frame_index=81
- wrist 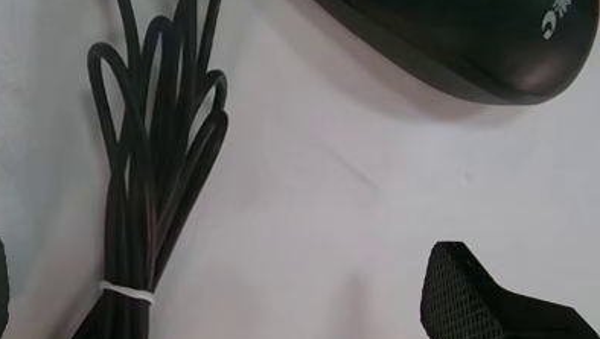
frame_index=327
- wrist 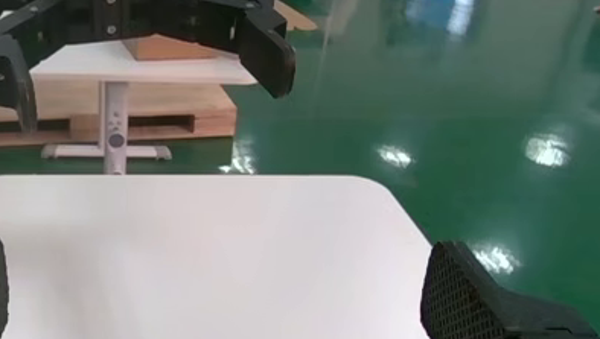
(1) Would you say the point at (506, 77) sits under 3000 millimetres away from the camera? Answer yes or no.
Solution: No
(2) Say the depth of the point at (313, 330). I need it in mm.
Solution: 671 millimetres
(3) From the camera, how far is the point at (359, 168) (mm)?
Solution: 2708 millimetres
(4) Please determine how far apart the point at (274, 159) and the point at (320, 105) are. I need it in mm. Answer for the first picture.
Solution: 22 millimetres
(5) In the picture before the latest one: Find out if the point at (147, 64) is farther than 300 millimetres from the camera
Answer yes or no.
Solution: No
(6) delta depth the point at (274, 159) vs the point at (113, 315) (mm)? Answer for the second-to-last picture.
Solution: 37 millimetres
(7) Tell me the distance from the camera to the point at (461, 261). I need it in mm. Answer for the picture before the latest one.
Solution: 143 millimetres
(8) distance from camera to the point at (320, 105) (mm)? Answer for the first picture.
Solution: 198 millimetres
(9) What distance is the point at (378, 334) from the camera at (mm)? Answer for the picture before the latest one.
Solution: 200 millimetres
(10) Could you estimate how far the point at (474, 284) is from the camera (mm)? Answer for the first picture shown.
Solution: 136 millimetres
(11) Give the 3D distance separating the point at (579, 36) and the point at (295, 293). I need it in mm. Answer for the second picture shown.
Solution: 3968 millimetres
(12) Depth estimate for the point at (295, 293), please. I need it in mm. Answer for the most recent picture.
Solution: 719 millimetres
